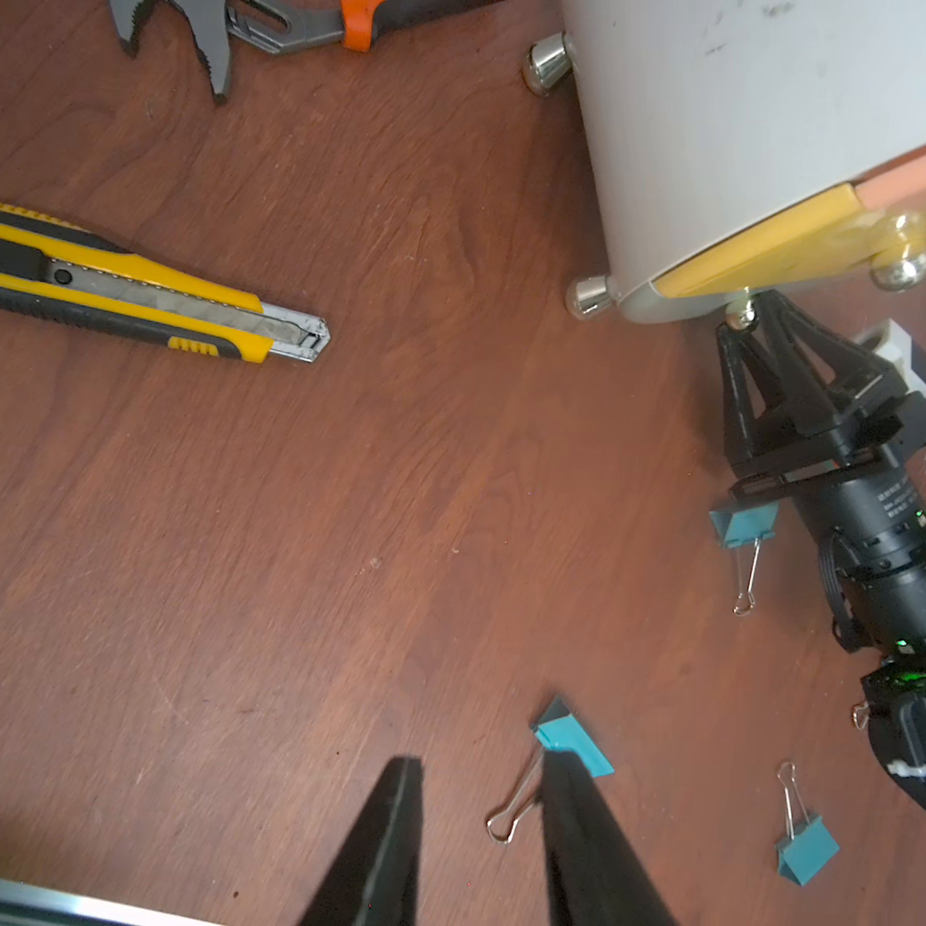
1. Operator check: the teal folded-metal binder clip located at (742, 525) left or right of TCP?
Right.
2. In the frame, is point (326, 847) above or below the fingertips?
Below.
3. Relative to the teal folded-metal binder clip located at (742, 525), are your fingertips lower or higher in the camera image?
Lower.
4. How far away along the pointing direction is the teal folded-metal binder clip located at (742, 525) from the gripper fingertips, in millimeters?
258 mm.
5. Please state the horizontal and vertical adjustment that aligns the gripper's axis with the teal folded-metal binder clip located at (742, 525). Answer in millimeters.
Right by 184 mm, then down by 114 mm.
